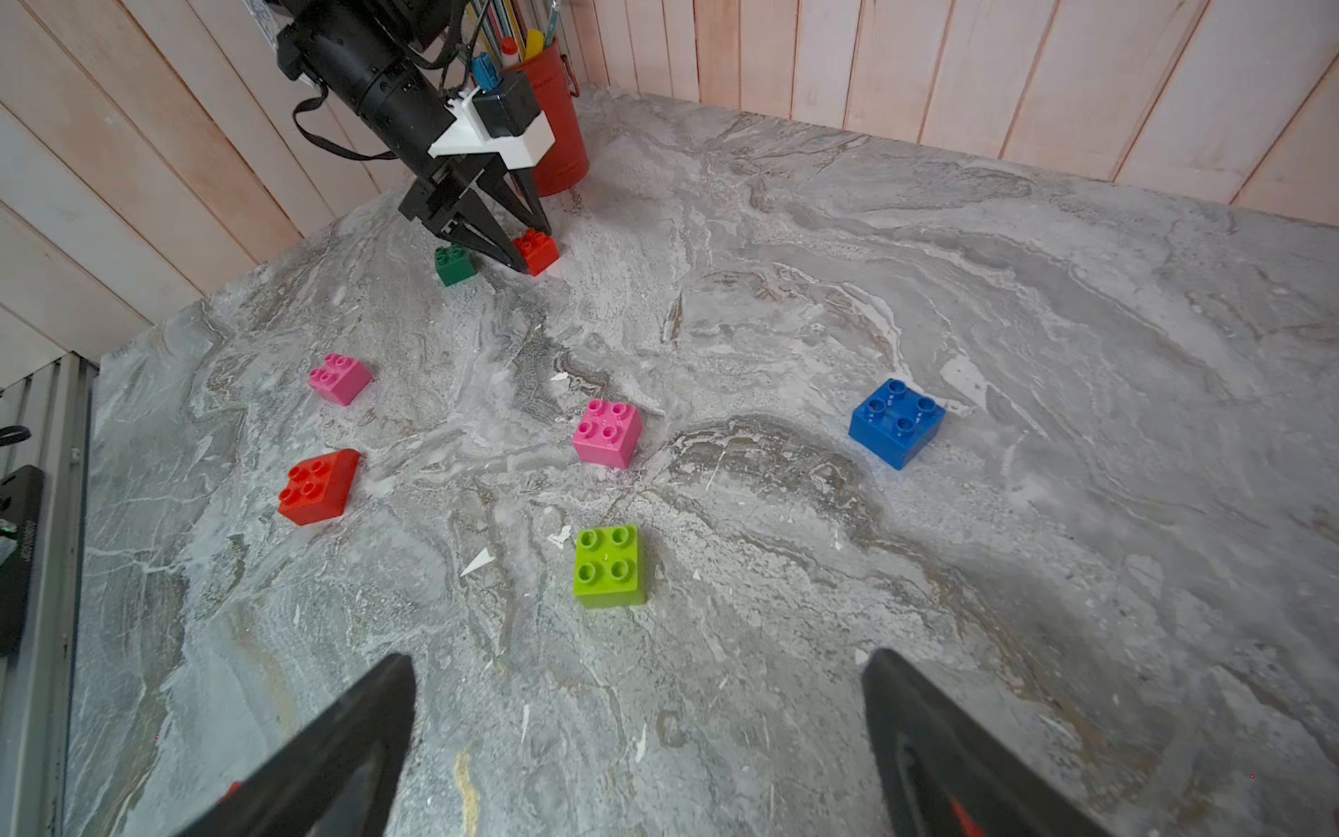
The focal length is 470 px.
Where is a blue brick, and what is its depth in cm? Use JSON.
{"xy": [895, 423], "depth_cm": 24.1}
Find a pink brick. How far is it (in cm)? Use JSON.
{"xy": [607, 437], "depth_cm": 27.9}
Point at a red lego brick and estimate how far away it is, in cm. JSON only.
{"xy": [314, 498], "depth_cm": 30.4}
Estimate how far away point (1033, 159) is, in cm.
37.7
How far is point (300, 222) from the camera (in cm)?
61.3
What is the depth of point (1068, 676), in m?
0.184
